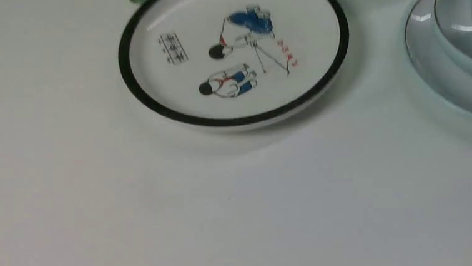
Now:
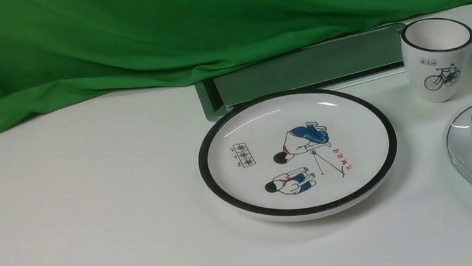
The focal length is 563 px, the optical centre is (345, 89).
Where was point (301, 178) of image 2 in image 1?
[240, 77]
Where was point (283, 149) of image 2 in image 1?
[220, 40]
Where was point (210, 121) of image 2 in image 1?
[133, 3]
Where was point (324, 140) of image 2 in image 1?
[268, 29]
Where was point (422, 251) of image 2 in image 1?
[374, 163]
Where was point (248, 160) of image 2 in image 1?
[179, 55]
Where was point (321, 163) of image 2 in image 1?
[264, 59]
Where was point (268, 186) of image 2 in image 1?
[203, 88]
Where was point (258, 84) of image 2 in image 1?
out of view
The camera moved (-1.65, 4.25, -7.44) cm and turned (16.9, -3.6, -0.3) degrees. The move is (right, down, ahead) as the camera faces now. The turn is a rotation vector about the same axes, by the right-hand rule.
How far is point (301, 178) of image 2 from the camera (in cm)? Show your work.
Same point in image 1: (240, 77)
Lens distortion: small
With the camera's turn undone = (240, 77) rotated by (-16.9, 3.6, 0.3) degrees = (273, 246)
Parallax in y = 246 - 178 = 68 px
Pixels from centre = 246 - 89 = 157 px
Depth = (focal length × move down - pixels from centre × move ahead) / parallax = (563 × 4.25 - 157 × (-7.44)) / 68 = (2392.75 - (-1168.08)) / 68 = 3560.83 / 68 = 52.4 cm
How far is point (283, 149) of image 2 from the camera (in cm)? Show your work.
Same point in image 1: (220, 40)
Lens distortion: small
With the camera's turn undone = (220, 40) rotated by (-16.9, 3.6, 0.3) degrees = (255, 207)
Parallax in y = 207 - 149 = 58 px
Pixels from centre = 207 - 89 = 118 px
Depth = (focal length × move down - pixels from centre × move ahead) / parallax = (563 × 4.25 - 118 × (-7.44)) / 58 = (2392.75 - (-877.92)) / 58 = 3270.67 / 58 = 56.4 cm
